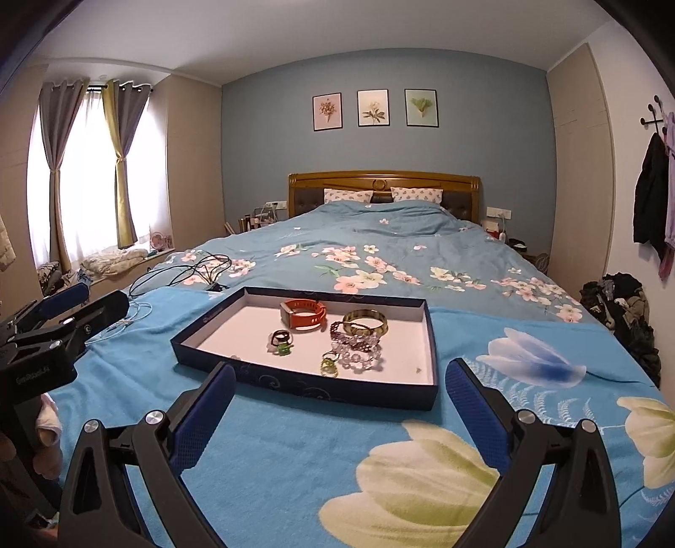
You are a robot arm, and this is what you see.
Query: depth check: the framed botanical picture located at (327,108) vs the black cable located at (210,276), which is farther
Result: The framed botanical picture
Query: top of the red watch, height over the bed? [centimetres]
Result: Around 2.4 cm
